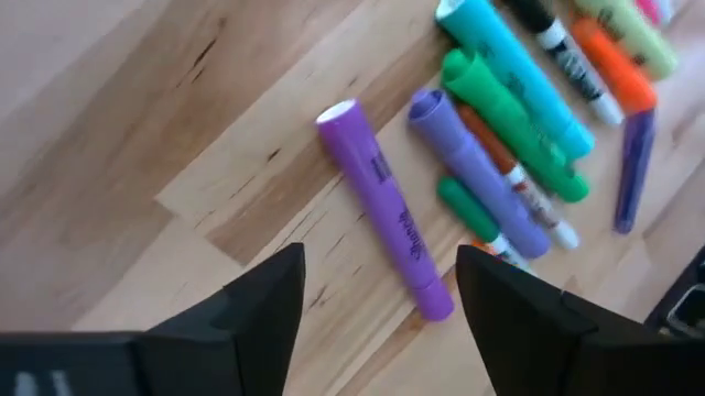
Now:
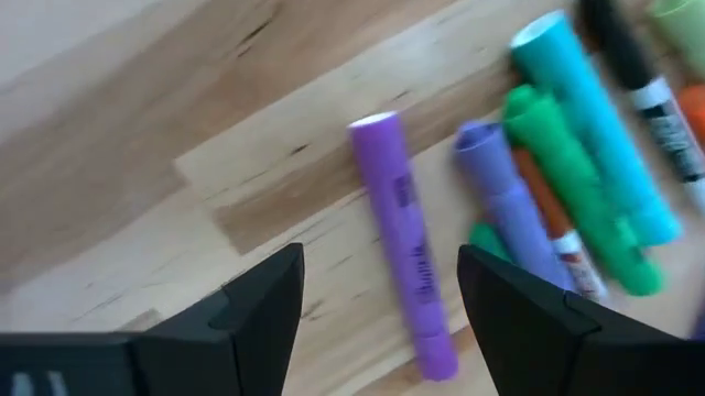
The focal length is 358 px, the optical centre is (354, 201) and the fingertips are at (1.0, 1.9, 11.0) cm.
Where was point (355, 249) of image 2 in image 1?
[344, 231]
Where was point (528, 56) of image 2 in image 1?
[452, 22]
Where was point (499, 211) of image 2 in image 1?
[459, 164]
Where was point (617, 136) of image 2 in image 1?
[535, 76]
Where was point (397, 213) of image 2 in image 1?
[377, 189]
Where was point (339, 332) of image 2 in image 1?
[348, 308]
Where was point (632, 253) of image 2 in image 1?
[565, 171]
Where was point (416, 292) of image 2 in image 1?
[408, 253]
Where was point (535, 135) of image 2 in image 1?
[473, 91]
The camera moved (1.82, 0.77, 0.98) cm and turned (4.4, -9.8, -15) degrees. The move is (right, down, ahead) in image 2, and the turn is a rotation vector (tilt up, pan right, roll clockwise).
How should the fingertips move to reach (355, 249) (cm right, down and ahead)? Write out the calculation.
Same point in image 1: (344, 231)
Lens distortion: small
Without the rotation = (344, 231) rotated by (-4.4, 9.8, 15) degrees = (394, 263)
Shift in x = 394 - 355 = 39 px
Pixels from centre = 394 - 354 = 40 px
Depth = (focal length · move right - pixels from centre · move ahead) / shift = (358 · 1.82 - 40 · 0.98) / 39 = (651.56 - 39.2) / 39 = 612.36 / 39 = 15.7 cm
Right of the camera = (x - centre x) · depth / focal length = (355 - 354) · 15.7 / 358 = 0.0 cm
Down from the camera = (y - centre y) · depth / focal length = (249 - 201) · 15.7 / 358 = 2.1 cm
From the fingertips = (right, down, depth) - fingertips = (0.0, 2.1, 15.7) - (1.0, 1.9, 11.0) = (-1.0, 0.2, 4.7) cm
Would closing now pinch that exact spot? no
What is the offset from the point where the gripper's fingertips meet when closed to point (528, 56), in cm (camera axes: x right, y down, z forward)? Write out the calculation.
Same point in image 1: (452, 22)
Lens distortion: small
Without the rotation = (452, 22) rotated by (-4.4, 9.8, 15) degrees = (559, 84)
Shift in x = 559 - 528 = 31 px
Pixels from centre = 559 - 354 = 205 px
Depth = (focal length · move right - pixels from centre · move ahead) / shift = (358 · 1.82 - 205 · 0.98) / 31 = (651.56 - 200.9) / 31 = 450.66 / 31 = 14.5 cm
Right of the camera = (x - centre x) · depth / focal length = (528 - 354) · 14.5 / 358 = 7.0 cm
Down from the camera = (y - centre y) · depth / focal length = (56 - 201) · 14.5 / 358 = -5.9 cm
From the fingertips = (right, down, depth) - fingertips = (7.0, -5.9, 14.5) - (1.0, 1.9, 11.0) = (6.0, -7.8, 3.5) cm
Would closing now pinch that exact spot? no
